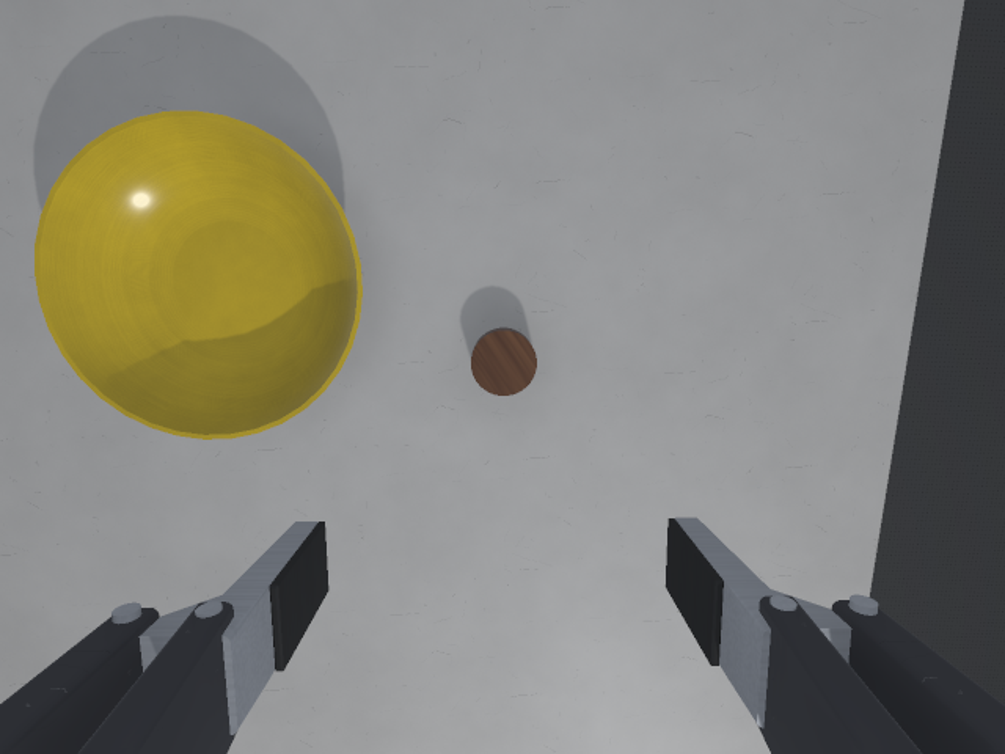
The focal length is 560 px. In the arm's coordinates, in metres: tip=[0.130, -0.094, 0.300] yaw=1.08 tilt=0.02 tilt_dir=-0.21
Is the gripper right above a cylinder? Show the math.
Cylinder: at (503, 362)
Where the gripper would land: (494, 390)
Error right in the picture ≈ 0.006 m
Error up in the picture ≈ 0.023 m
Picture right, in the arm's axes = (cos(yaw), sin(yaw)) = (cos(1.08), sin(1.08)) = (0.471, 0.882)
Picture up, in the arm's axes = (-sin(yaw), cos(yaw)) = (-0.882, 0.471)
Move = error right × picture right + error up × picture up = 0.006 × (0.471, 0.882) + 0.023 × (-0.882, 0.471) = (-0.017, 0.016) m
Target = tip + move = (0.130, -0.094) + (-0.017, 0.016) = (0.113, -0.078) m
Length of the move = √((-0.017)² + 0.016²) = 0.023 m
Lined up (within 0.02 m)? 0.023 ≥ 0.02, so no
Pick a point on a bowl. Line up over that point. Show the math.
Bowl: at (198, 275)
Where the gripper would land: (494, 390)
Error right in the picture ≈ -0.192 m
Error up in the picture ≈ 0.079 m
Picture right, in the arm's axes = (cos(yaw), sin(yaw)) = (cos(1.08), sin(1.08)) = (0.471, 0.882)
Picture up, in the arm's axes = (-sin(yaw), cos(yaw)) = (-0.882, 0.471)
Move = error right × picture right + error up × picture up = -0.192 × (0.471, 0.882) + 0.079 × (-0.882, 0.471) = (-0.160, -0.132) m
Target = tip + move = (0.130, -0.094) + (-0.160, -0.132) = (-0.030, -0.226) m
Length of the move = √((-0.160)² + (-0.132)²) = 0.207 m
Lined up before the move (within 0.02 m)? 0.207 ≥ 0.02, so no
